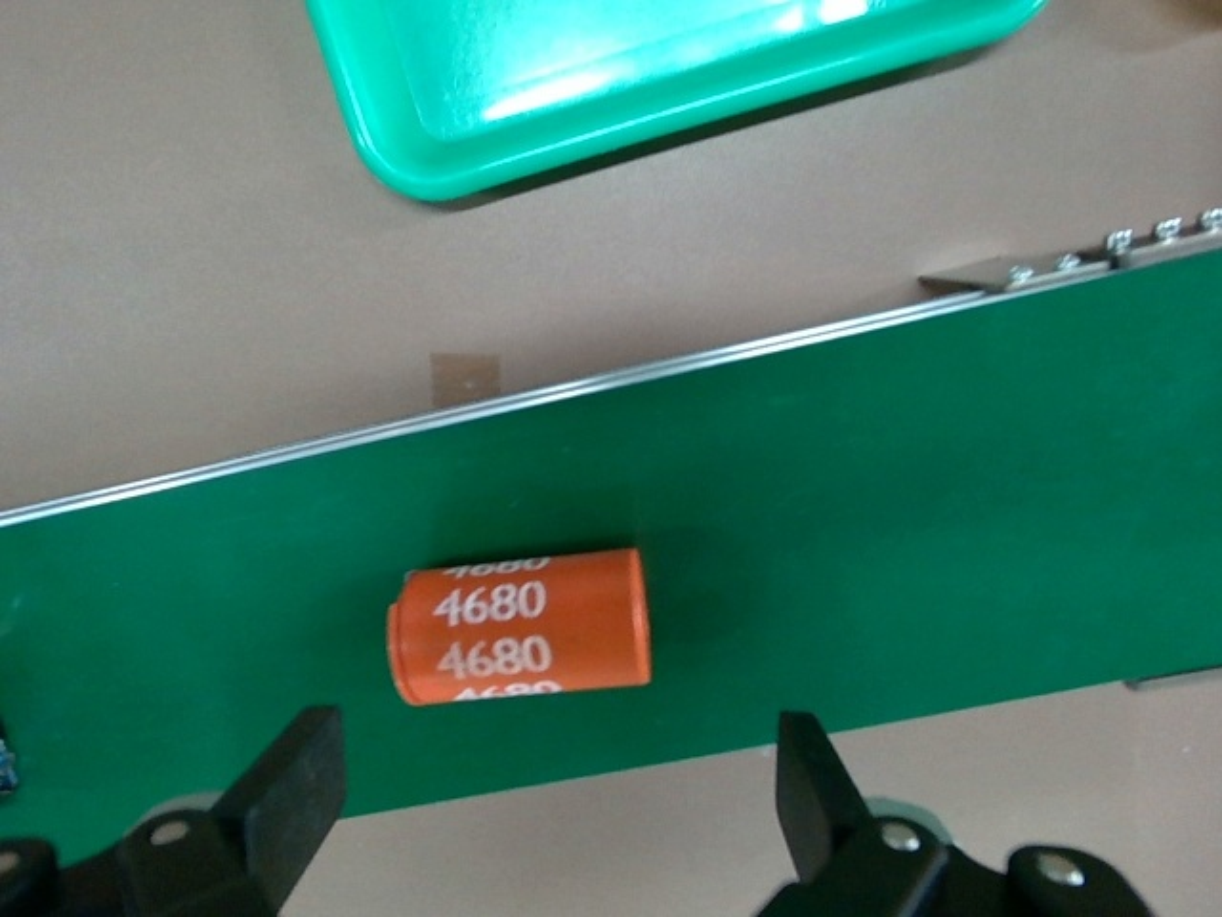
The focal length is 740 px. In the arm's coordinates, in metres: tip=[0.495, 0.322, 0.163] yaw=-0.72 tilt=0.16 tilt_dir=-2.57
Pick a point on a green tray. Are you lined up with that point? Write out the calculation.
Green tray: at (468, 96)
Where the gripper would land: (587, 601)
Offset right in the picture ≈ -0.048 m
Offset up in the picture ≈ 0.161 m
Picture right, in the arm's axes = (cos(yaw), sin(yaw)) = (cos(-0.72), sin(-0.72)) = (0.752, -0.659)
Picture up, in the arm's axes = (-sin(yaw), cos(yaw)) = (0.659, 0.752)
Move = offset right × picture right + offset up × picture up = -0.048 × (0.752, -0.659) + 0.161 × (0.659, 0.752) = (0.070, 0.153) m
Target = tip + move = (0.495, 0.322) + (0.070, 0.153) = (0.565, 0.475) m
Length of the move = √(0.070² + 0.153²) = 0.168 m
Lined up (within 0.02 m)? 0.168 ≥ 0.02, so no
